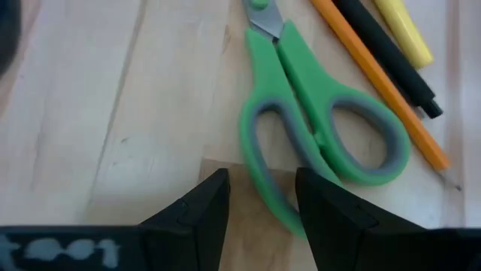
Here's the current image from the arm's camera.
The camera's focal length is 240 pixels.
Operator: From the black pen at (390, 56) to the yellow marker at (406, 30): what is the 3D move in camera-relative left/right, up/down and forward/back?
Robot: 1.0cm right, then 1.4cm up, then 0.3cm forward.
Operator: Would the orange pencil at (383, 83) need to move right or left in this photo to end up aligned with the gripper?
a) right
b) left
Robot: b
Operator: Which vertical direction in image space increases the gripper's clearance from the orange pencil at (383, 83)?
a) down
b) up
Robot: a
